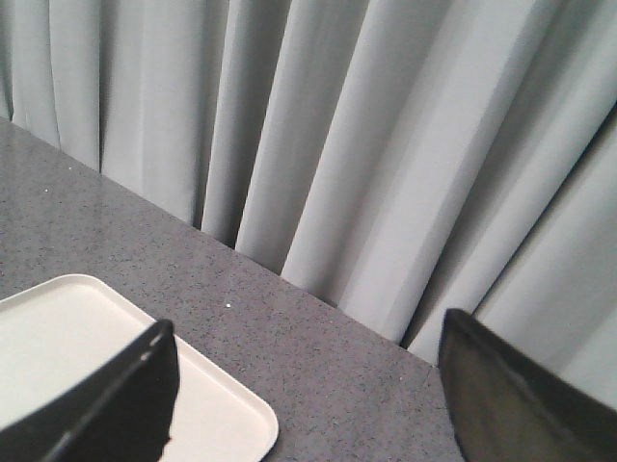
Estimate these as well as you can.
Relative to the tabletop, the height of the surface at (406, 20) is 36 cm.
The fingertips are 31 cm off the tabletop.
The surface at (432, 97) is 30 cm above the tabletop.
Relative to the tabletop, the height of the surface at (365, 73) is 30 cm.
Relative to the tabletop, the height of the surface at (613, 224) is 25 cm.
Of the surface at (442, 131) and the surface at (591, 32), the surface at (591, 32) is higher.
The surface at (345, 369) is 0 cm above the tabletop.
